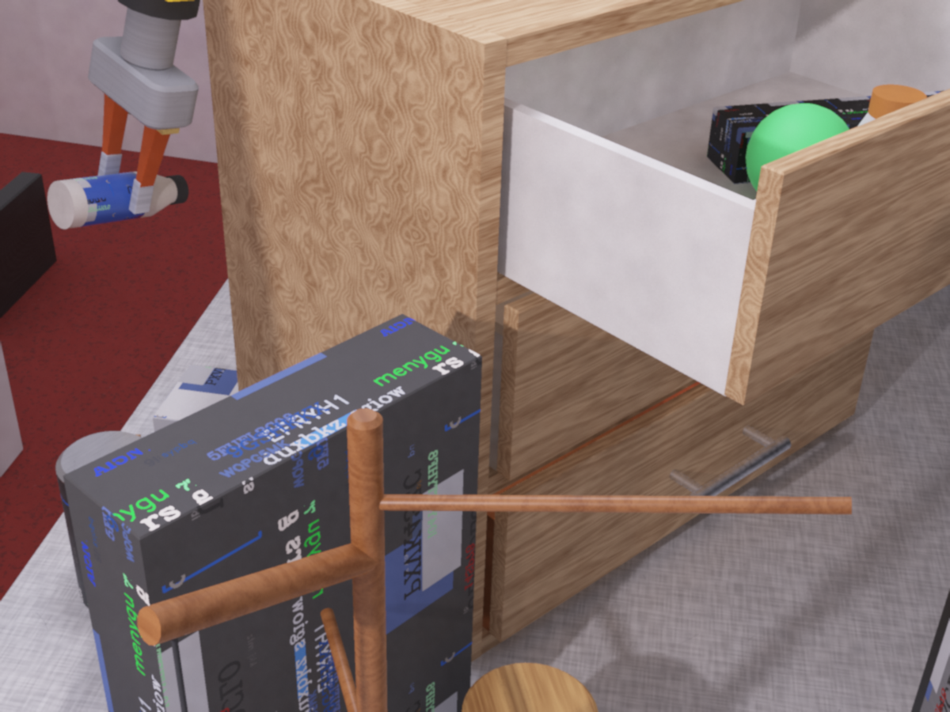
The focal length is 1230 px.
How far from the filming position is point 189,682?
553 mm

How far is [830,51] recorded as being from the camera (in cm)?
97.0

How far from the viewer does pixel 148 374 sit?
273.1 centimetres

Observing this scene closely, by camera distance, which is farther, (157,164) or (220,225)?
(220,225)

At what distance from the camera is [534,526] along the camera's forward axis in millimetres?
809

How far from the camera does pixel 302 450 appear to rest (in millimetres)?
548

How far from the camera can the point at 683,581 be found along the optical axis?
924 millimetres

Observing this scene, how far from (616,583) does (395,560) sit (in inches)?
12.89

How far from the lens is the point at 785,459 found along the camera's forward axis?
1.06 metres

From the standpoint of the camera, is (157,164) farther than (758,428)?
Yes

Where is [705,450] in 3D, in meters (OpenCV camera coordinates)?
(0.174, 0.071, 0.927)

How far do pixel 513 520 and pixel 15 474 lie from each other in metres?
1.88

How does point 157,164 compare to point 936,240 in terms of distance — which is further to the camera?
point 157,164

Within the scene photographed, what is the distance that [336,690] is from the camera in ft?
2.11

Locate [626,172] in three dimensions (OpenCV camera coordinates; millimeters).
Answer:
(74, -90, 603)

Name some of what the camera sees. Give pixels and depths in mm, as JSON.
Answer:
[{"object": "bottle", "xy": [108, 198], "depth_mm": 1201}]

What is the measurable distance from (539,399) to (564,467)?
0.08 meters

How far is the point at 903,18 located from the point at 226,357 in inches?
26.04
